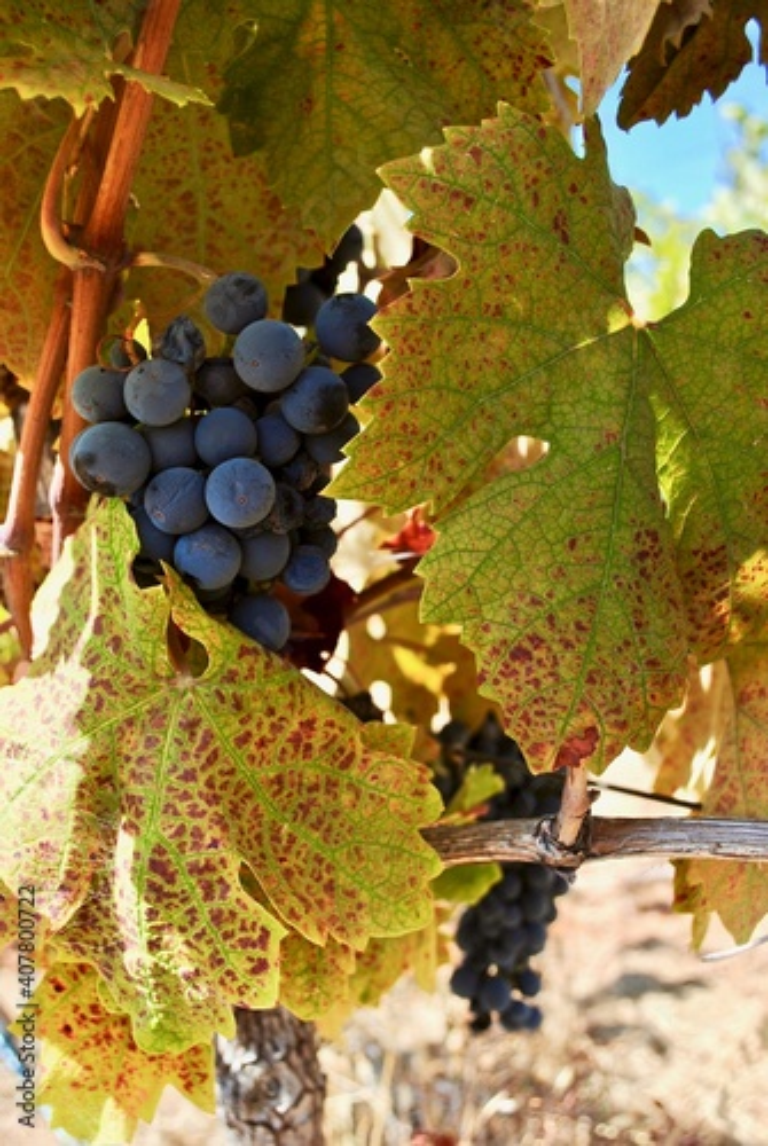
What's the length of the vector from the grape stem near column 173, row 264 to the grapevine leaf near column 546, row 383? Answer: 82 millimeters
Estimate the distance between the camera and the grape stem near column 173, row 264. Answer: 387 millimeters
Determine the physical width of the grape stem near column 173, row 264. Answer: 3 millimeters
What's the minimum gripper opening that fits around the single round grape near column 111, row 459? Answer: 15 millimeters
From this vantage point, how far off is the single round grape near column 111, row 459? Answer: 363 millimeters
